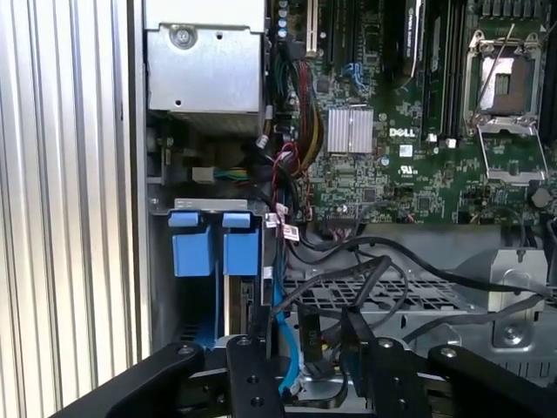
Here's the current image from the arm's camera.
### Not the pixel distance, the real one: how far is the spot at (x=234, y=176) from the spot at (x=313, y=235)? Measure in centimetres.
About 12.0 cm apart.

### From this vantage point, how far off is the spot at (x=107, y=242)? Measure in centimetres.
35.4 cm from the camera.

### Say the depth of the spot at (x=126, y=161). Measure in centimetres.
35.0 cm or so.

